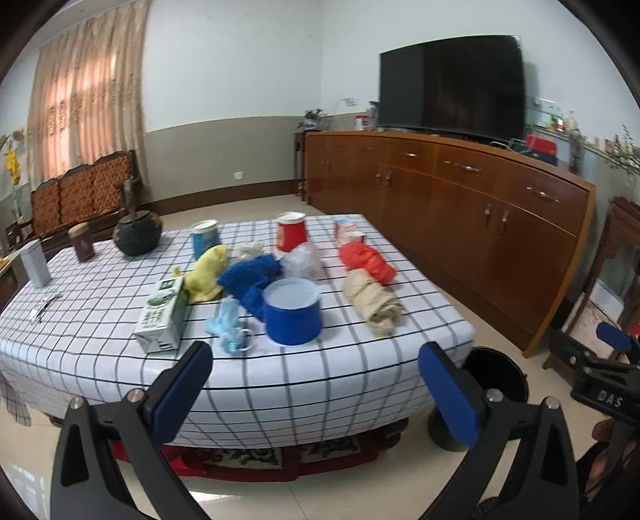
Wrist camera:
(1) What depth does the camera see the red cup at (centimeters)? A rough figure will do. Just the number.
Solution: 45
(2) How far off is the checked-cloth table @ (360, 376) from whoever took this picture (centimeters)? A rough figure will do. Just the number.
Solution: 26
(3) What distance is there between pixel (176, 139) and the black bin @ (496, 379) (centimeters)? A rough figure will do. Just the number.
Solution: 303
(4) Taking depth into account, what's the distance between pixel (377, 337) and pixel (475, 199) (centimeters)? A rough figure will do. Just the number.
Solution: 95
